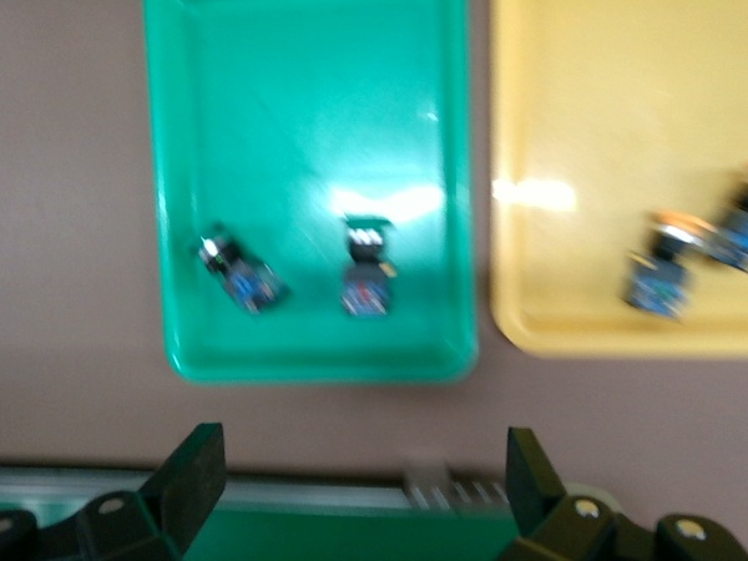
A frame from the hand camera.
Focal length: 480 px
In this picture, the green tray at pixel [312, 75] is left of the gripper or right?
Left!
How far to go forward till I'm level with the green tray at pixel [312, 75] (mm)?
Roughly 256 millimeters.
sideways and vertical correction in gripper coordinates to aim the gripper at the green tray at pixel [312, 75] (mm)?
The sideways and vertical offset from the gripper's axis to the green tray at pixel [312, 75] is 61 millimeters to the left and 187 millimeters up.
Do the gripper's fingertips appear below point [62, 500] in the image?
No.
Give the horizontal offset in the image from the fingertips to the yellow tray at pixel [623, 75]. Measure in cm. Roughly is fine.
Close to 19 centimeters to the right.
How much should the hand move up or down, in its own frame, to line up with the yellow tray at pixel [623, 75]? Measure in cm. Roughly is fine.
The TCP, moving up or down in the gripper frame to center on the yellow tray at pixel [623, 75], needs to go 18 centimeters up.
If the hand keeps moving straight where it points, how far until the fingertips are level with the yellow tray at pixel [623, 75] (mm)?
The yellow tray at pixel [623, 75] is 237 millimeters ahead.
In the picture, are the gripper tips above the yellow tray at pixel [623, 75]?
No.
